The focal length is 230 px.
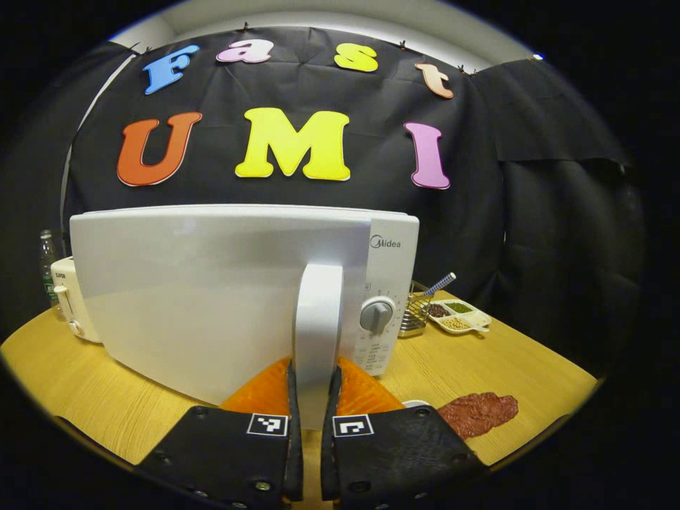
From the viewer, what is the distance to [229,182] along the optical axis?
54.8 centimetres

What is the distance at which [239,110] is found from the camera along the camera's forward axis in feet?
1.700

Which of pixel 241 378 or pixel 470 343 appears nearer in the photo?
pixel 241 378

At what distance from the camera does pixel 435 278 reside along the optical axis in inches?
28.71

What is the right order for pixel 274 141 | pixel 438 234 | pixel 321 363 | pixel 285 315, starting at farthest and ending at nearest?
pixel 438 234 → pixel 274 141 → pixel 285 315 → pixel 321 363

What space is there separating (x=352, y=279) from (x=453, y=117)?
3.128ft

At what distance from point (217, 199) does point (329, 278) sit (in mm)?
581

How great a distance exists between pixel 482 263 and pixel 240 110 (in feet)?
3.462

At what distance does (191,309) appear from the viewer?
0.116 meters

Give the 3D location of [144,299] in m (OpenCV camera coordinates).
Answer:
(-0.135, 0.036, 0.111)

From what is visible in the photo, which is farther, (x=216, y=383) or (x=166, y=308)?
(x=216, y=383)

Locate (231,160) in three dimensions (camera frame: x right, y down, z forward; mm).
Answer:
(-303, -311, 540)

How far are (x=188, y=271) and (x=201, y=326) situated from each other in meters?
0.043

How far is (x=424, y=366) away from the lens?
0.954ft

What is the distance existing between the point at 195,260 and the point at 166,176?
62.0cm

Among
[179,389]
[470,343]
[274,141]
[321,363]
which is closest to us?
[321,363]

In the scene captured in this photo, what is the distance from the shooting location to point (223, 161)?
1.748 feet

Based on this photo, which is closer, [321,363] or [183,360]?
[321,363]

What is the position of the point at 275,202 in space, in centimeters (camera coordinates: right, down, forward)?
(-17.7, -16.8, 59.4)

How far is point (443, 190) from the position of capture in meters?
0.691

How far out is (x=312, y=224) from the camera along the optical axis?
4.33 inches

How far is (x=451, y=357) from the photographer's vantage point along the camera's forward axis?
0.312 m

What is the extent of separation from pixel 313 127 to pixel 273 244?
65.4cm
